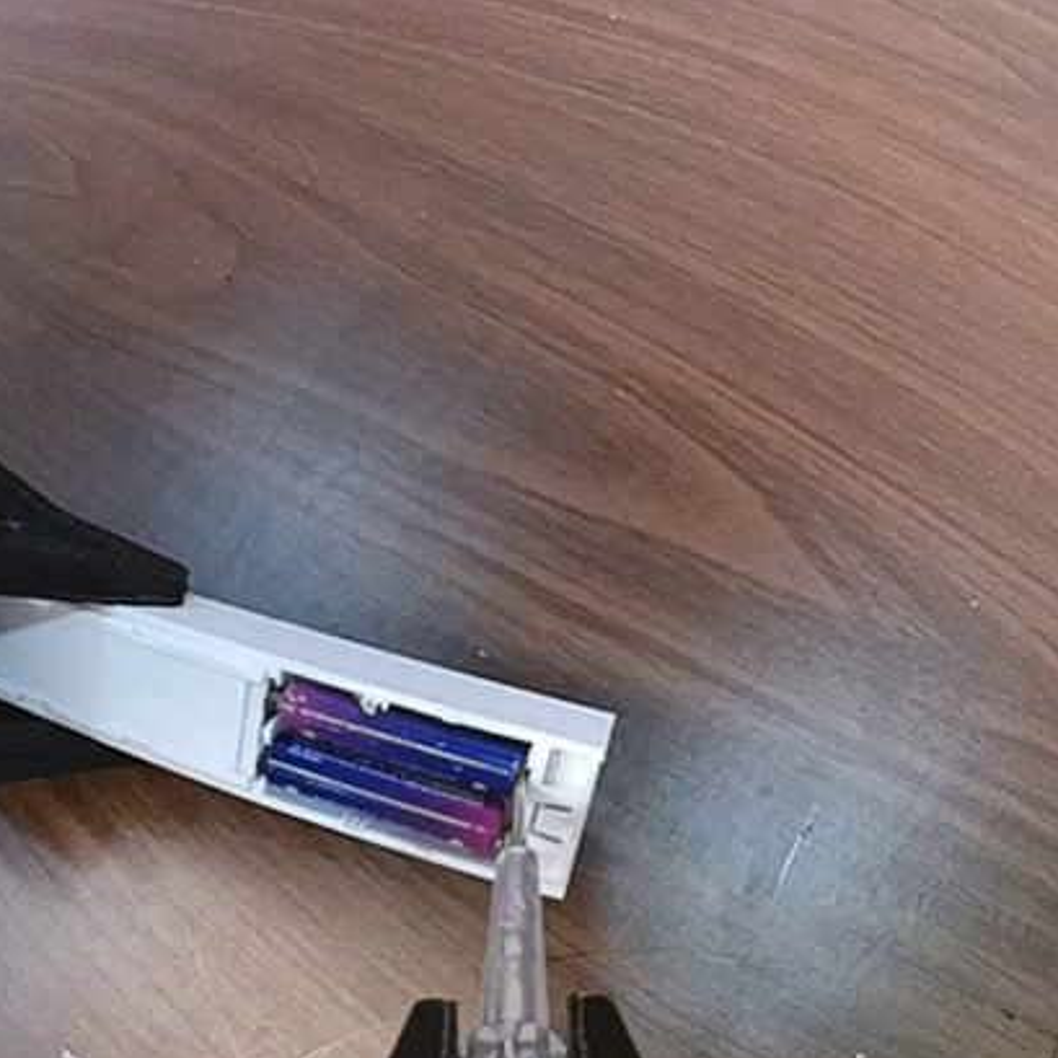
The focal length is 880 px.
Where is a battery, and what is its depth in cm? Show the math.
Location: (479, 761)
Edges: (280, 704), (521, 774)
Size in pixels = √((521 − 280)² + (774 − 704)²) = 251 px
True size ≈ 4.3 cm
Depth = focal length × true size / size in pixels = 880 × 4.3 / 251 = 15.1 cm
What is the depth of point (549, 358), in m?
0.201
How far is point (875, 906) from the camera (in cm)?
14.8
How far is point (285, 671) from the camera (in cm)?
14.7
